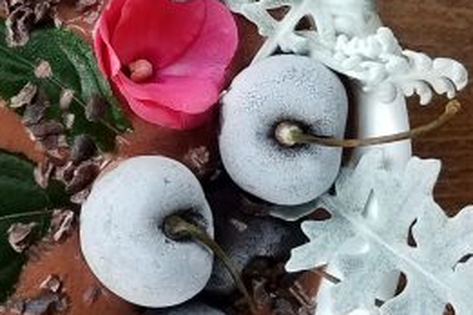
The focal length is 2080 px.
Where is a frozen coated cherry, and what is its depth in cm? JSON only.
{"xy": [278, 107], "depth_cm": 34.0}
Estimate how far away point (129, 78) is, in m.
0.353
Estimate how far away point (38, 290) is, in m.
0.362
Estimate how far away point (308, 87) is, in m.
0.339
